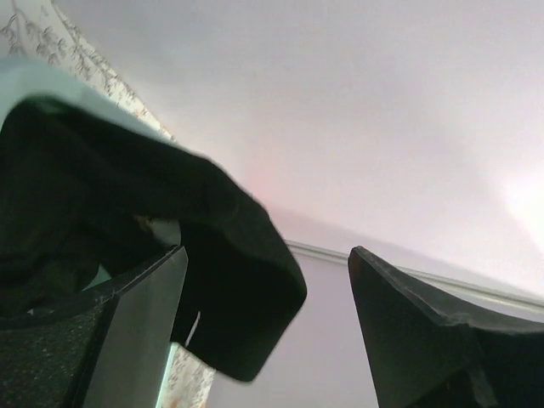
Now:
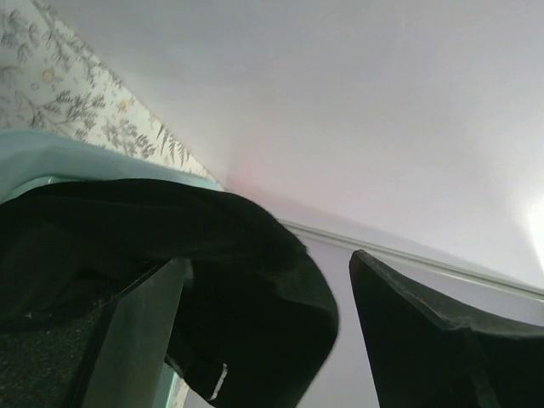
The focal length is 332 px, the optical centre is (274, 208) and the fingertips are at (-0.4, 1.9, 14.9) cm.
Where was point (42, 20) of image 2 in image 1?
[69, 37]
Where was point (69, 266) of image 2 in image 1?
[72, 211]
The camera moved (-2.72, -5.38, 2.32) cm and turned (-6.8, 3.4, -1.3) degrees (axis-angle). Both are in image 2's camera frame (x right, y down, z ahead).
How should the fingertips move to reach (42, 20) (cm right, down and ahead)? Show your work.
Same point in image 1: (69, 37)
Lens distortion: small
Without the rotation = (69, 37) rotated by (6.8, -3.4, 1.3) degrees = (28, -31)
Shift in y = -31 - 20 = -51 px
Pixels from centre = -31 - 208 = -239 px
Depth = (focal length × move down - pixels from centre × move ahead) / shift = (332 × (-5.38) - (-239) × 2.32) / (-51) = (-1786.16 - (-554.48)) / (-51) = -1231.68 / (-51) = 24.2 cm
Right of the camera ≈ -17.2 cm
Down from the camera ≈ -13.9 cm
Offset = (right, down, depth) - fingertips = (-17.2, -13.9, 24.2) - (-0.4, 1.9, 14.9) = (-16.8, -15.8, 9.3) cm
Is that point where the fingertips would close? no
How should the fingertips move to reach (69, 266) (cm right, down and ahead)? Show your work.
Same point in image 1: (72, 211)
Lens distortion: small
Without the rotation = (72, 211) rotated by (6.8, -3.4, 1.3) degrees = (43, 166)
Shift in y = 166 - 266 = -100 px
Pixels from centre = 166 - 208 = -42 px
Depth = (focal length × move down - pixels from centre × move ahead) / shift = (332 × (-5.38) - (-42) × 2.32) / (-100) = (-1786.16 - (-97.44)) / (-100) = -1688.72 / (-100) = 16.9 cm
Right of the camera ≈ -10.6 cm
Down from the camera ≈ 3.0 cm
Offset = (right, down, depth) - fingertips = (-10.6, 3.0, 16.9) - (-0.4, 1.9, 14.9) = (-10.2, 1.1, 2.0) cm
Is that point where the fingertips would close? no
